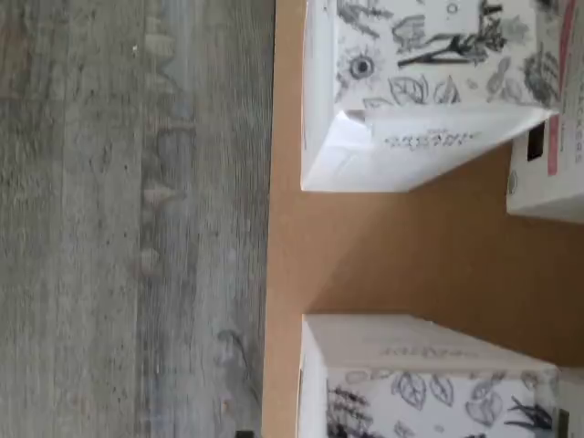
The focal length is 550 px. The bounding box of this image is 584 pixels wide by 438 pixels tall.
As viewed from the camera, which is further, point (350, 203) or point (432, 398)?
point (350, 203)

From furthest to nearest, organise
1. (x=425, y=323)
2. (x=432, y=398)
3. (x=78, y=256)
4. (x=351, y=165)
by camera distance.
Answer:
(x=78, y=256), (x=425, y=323), (x=351, y=165), (x=432, y=398)

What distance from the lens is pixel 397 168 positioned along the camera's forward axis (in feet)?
0.757

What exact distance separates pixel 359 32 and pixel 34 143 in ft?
1.037

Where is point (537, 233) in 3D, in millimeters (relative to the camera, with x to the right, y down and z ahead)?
(143, 3, 334)

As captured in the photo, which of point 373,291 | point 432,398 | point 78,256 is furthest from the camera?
point 78,256

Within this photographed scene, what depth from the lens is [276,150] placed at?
0.338 meters

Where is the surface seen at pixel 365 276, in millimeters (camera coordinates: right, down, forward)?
(40, 29, 333)

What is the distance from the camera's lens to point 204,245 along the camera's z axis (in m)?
0.399

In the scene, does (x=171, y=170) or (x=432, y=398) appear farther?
(x=171, y=170)

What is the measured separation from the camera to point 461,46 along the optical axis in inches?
5.94

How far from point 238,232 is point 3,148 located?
176 mm

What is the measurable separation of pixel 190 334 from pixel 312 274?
0.117 meters

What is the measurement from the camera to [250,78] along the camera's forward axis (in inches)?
16.11

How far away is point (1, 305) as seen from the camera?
1.269 ft

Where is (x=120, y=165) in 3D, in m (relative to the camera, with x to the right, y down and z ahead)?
(-0.129, -0.046, 0.398)

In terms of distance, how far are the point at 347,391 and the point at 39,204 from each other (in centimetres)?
32.0

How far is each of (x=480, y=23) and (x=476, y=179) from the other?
19.5 centimetres

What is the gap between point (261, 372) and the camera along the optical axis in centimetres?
39.7

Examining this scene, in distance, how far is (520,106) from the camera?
0.493 ft

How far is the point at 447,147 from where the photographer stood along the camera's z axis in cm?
18.4

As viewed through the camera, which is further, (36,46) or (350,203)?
(36,46)

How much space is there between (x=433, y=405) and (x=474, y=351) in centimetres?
3.2
